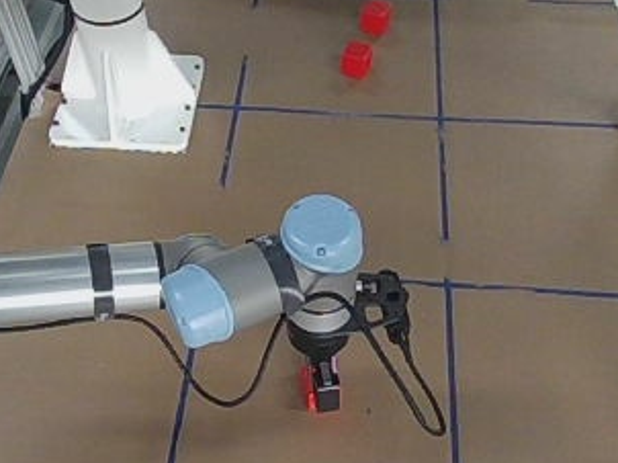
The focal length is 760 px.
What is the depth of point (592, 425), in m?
1.097
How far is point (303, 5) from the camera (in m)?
1.688
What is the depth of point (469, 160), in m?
1.403
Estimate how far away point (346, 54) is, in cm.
151.6
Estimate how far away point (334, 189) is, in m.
1.358
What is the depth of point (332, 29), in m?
1.630
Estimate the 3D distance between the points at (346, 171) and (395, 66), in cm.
31.5
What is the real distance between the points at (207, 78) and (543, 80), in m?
0.682
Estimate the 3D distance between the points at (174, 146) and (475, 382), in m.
0.700
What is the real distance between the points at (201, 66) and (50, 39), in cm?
30.2
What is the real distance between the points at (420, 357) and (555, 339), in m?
0.217
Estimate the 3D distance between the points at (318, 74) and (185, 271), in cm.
96.7
